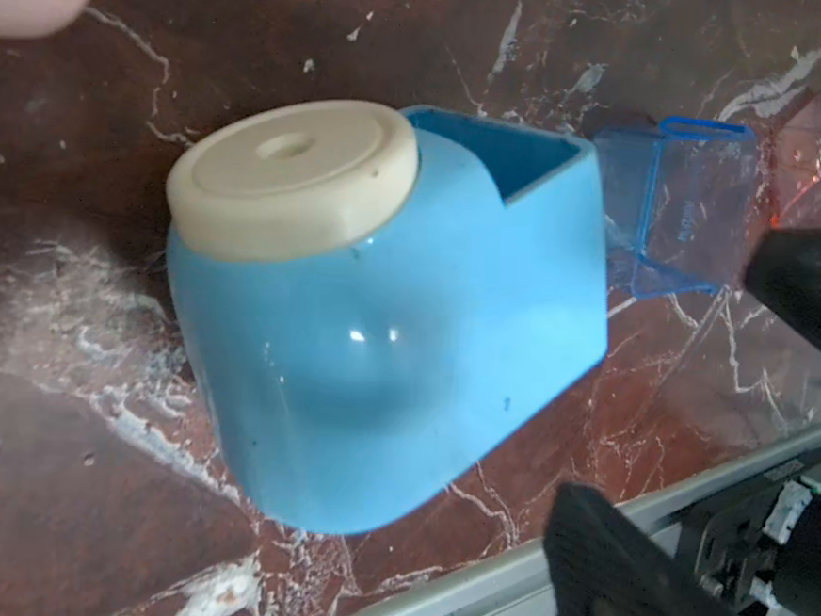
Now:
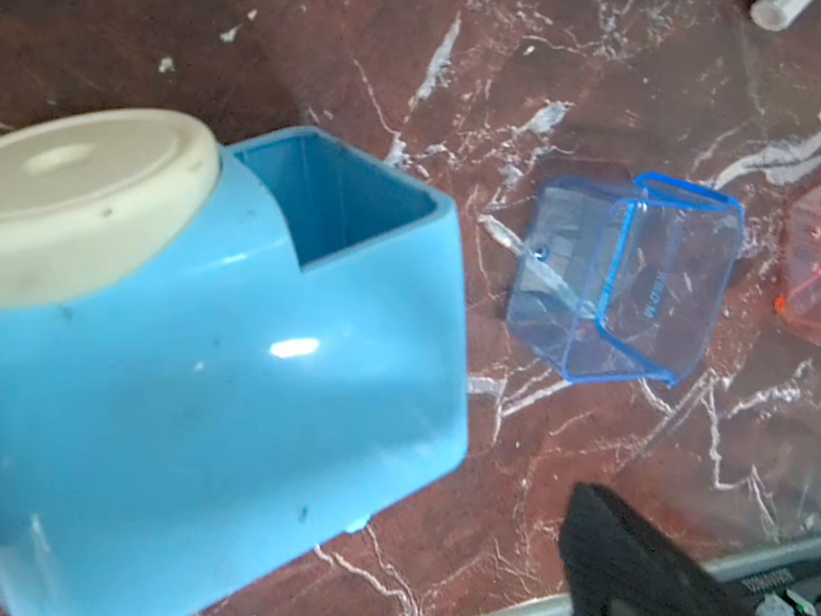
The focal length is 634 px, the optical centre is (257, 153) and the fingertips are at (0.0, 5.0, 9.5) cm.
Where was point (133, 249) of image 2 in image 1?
[393, 199]
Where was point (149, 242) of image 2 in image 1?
[400, 194]
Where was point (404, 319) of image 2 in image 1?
[567, 241]
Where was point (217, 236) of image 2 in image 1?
[445, 184]
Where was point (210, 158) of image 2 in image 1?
[409, 129]
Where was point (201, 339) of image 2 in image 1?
[446, 265]
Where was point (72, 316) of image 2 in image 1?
[359, 255]
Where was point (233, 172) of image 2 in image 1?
[427, 138]
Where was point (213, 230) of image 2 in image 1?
[440, 179]
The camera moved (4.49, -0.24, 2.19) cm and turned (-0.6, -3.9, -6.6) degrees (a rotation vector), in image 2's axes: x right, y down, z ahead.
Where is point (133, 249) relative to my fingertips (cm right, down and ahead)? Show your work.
Match in image 1: (393, 199)
Lens distortion: small
With the camera's turn undone = (393, 199) rotated by (0.6, 3.9, 6.6) degrees = (433, 211)
Disparity in x = 433 - 133 = 300 px
Pixels from centre = 433 - 257 = 176 px
Depth = (focal length * move right - pixels from centre * move ahead) / disparity = (634 * 4.49 - 176 * 2.19) / 300 = (2846.66 - 385.44) / 300 = 2461.22 / 300 = 8.2 cm
Right of the camera = (x - centre x) * depth / focal length = (133 - 257) * 8.2 / 634 = -1.6 cm
Down from the camera = (y - centre y) * depth / focal length = (249 - 153) * 8.2 / 634 = 1.2 cm
Offset = (right, down, depth) - fingertips = (-1.6, 1.2, 8.2) - (0.0, 5.0, 9.5) = (-1.6, -3.8, -1.3) cm
Between the fingers? no
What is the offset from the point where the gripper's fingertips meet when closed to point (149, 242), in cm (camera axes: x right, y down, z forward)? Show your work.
Match in image 1: (400, 194)
Lens distortion: small
With the camera's turn undone = (400, 194) rotated by (0.6, 3.9, 6.6) degrees = (440, 207)
Disparity in x = 440 - 149 = 291 px
Pixels from centre = 440 - 257 = 183 px
Depth = (focal length * move right - pixels from centre * move ahead) / disparity = (634 * 4.49 - 183 * 2.19) / 291 = (2846.66 - 400.77) / 291 = 2445.89 / 291 = 8.4 cm
Right of the camera = (x - centre x) * depth / focal length = (149 - 257) * 8.4 / 634 = -1.4 cm
Down from the camera = (y - centre y) * depth / focal length = (242 - 153) * 8.4 / 634 = 1.2 cm
Offset = (right, down, depth) - fingertips = (-1.4, 1.2, 8.4) - (0.0, 5.0, 9.5) = (-1.4, -3.8, -1.1) cm
Between the fingers? no
